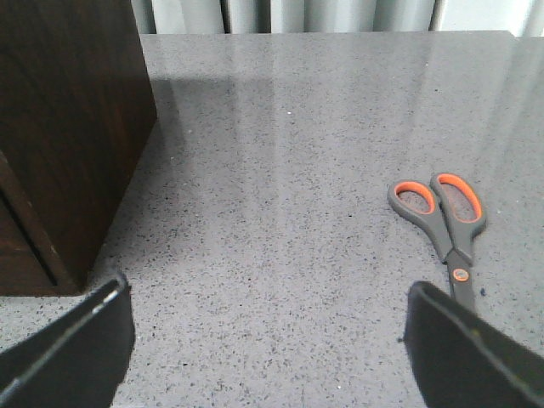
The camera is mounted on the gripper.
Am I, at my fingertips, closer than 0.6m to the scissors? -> Yes.
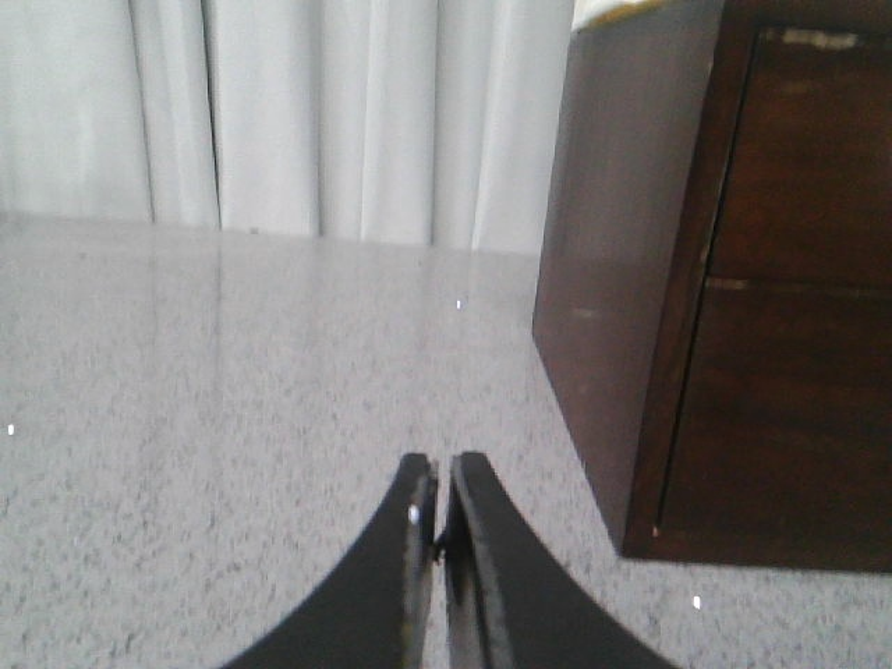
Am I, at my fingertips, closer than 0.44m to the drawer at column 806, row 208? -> Yes.
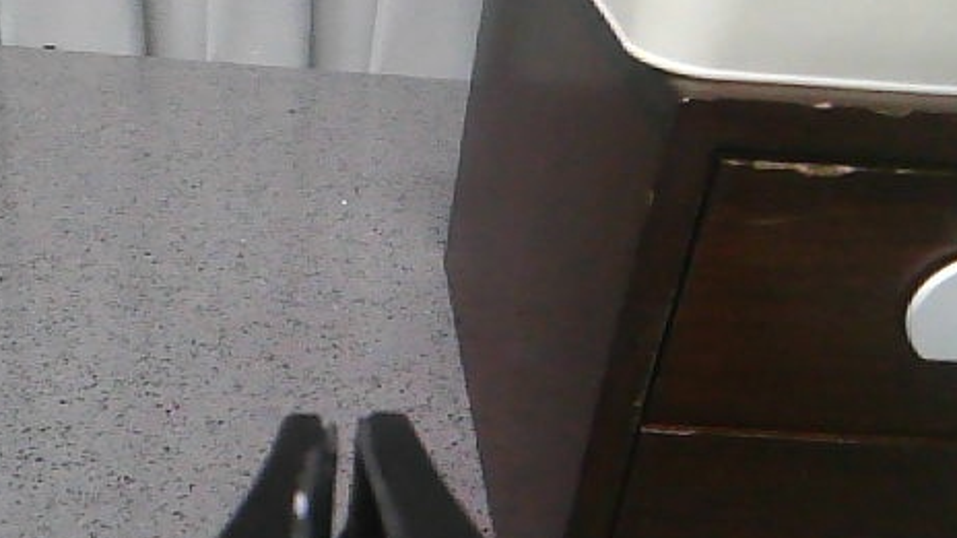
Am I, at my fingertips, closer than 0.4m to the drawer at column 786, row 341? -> Yes.
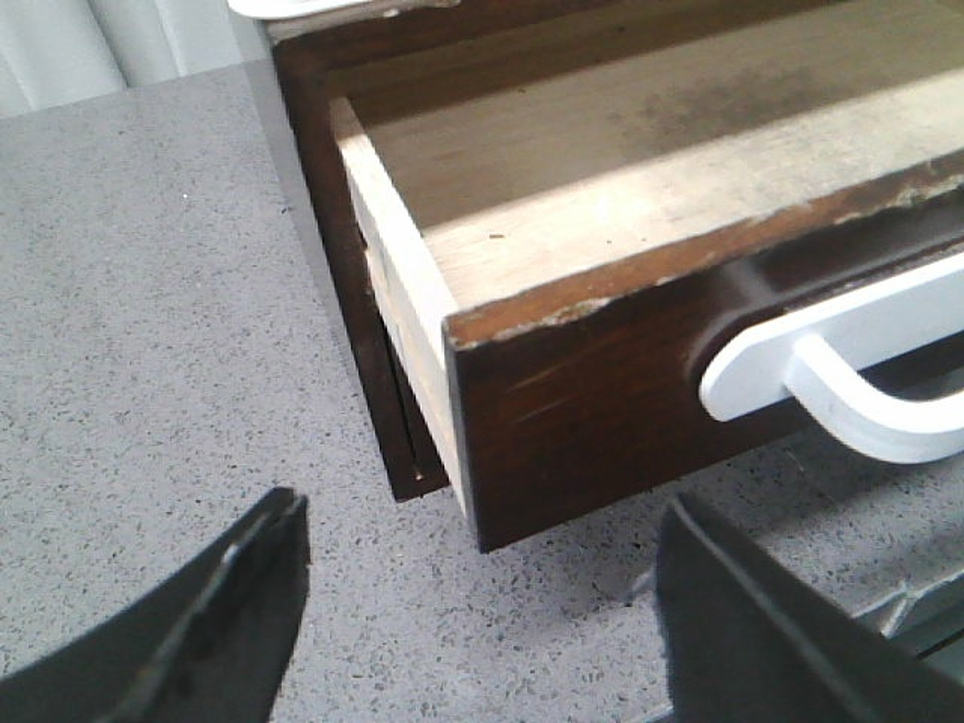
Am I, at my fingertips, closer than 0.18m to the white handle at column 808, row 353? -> Yes.
